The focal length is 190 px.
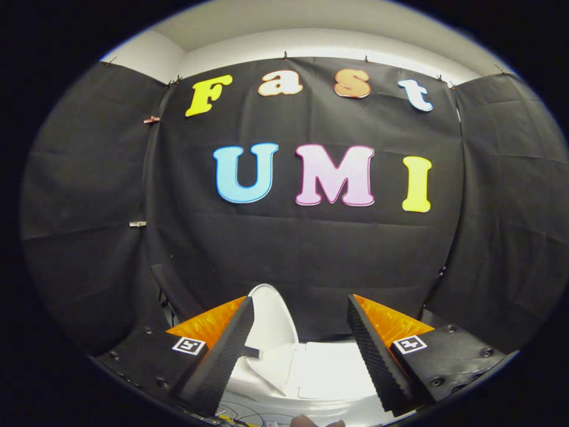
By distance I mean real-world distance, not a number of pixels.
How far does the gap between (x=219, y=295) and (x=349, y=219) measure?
957mm

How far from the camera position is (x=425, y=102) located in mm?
661

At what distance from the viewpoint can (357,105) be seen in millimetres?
757

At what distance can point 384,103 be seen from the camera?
726 millimetres

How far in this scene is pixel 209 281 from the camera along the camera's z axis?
106.7cm

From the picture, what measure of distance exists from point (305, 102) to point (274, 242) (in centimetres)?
83.1

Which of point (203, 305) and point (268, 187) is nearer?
point (268, 187)

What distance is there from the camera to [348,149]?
81.0 cm

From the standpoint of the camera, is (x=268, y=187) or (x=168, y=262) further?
(x=168, y=262)

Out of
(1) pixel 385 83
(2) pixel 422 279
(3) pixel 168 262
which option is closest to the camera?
(1) pixel 385 83

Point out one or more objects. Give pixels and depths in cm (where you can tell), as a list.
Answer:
- lid [272,320]
- black cloth wall [304,249]: 93.1 cm
- toilet [298,367]

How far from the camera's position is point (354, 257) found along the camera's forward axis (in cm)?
89.1

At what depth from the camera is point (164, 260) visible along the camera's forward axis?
106.9 centimetres

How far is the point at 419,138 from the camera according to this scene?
28.57 inches

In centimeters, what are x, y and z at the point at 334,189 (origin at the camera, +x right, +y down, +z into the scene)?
(23.0, -12.8, 85.7)

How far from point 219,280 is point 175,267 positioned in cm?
36.1

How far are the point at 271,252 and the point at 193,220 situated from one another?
1.593 ft

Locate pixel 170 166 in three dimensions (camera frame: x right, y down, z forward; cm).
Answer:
(-69.3, -32.2, 96.3)
